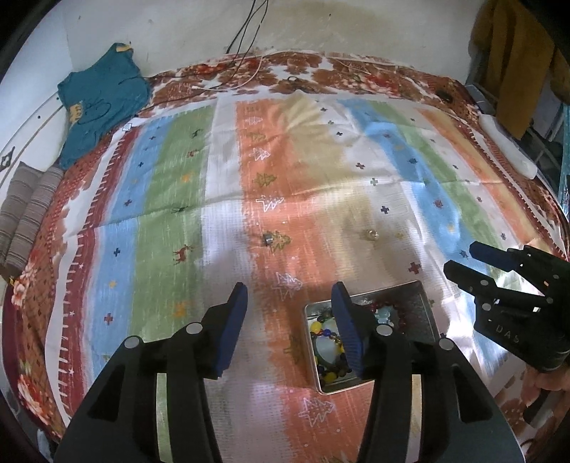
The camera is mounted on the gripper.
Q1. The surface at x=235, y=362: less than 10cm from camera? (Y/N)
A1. N

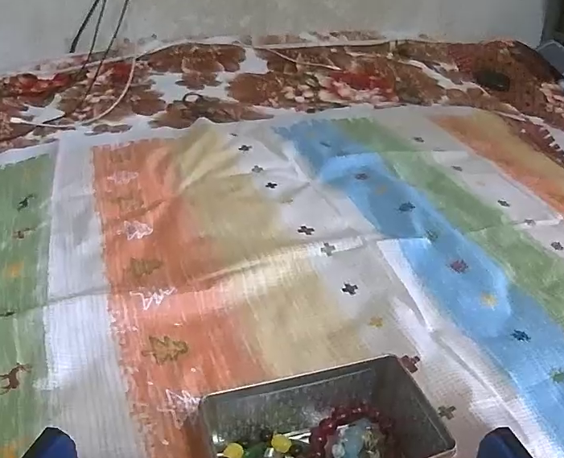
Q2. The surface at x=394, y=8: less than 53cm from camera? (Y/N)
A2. N

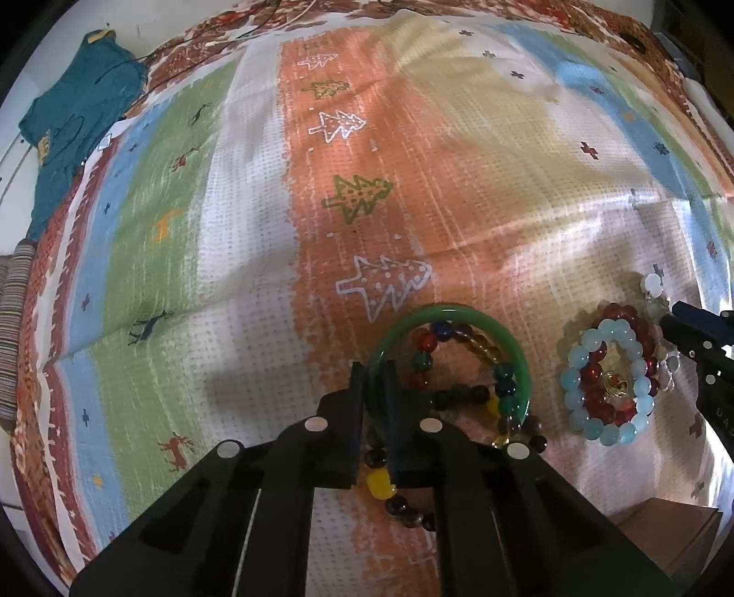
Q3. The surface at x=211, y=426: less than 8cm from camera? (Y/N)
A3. N

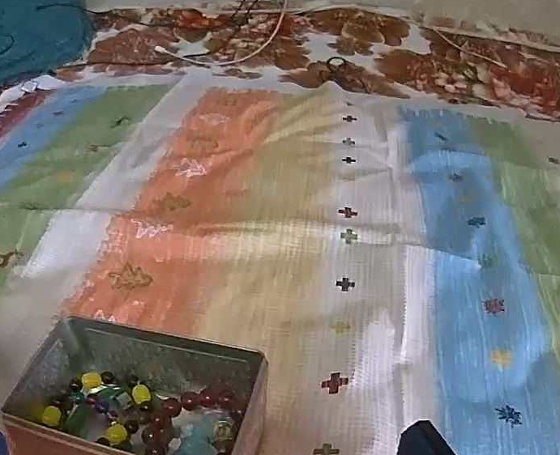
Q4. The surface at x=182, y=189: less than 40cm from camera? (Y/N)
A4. N

